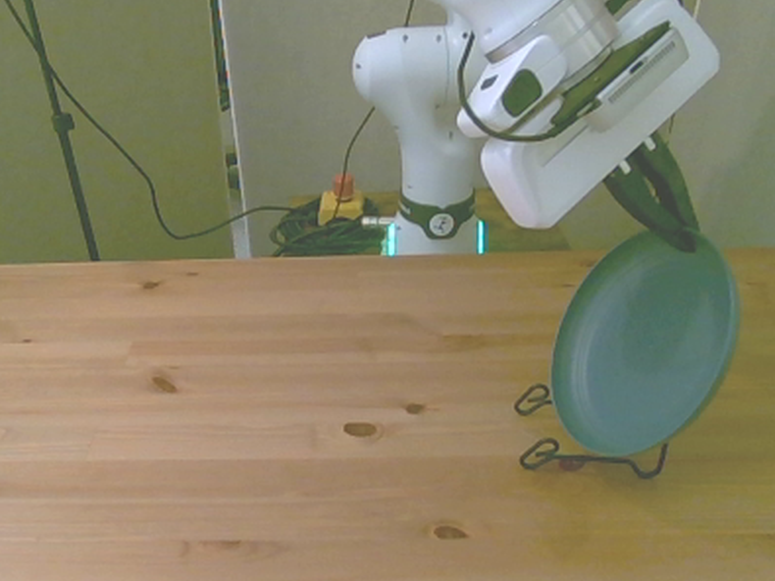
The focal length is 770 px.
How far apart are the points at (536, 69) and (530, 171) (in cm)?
7.0
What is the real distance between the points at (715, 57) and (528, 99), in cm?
16.5
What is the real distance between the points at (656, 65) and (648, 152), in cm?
6.2
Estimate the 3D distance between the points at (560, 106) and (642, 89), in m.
0.07
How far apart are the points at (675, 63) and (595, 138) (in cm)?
8.5
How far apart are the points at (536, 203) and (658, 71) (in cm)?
13.6
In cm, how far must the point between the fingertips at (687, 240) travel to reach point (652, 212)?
4.8
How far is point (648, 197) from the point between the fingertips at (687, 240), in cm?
5.8
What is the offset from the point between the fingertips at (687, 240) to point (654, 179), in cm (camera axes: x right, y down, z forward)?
-3.6, -4.5, -2.2
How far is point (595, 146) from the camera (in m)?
0.56
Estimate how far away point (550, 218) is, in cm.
56.4
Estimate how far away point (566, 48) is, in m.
0.53
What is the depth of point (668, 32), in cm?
56.9
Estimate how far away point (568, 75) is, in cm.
53.1
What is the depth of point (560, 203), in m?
0.56
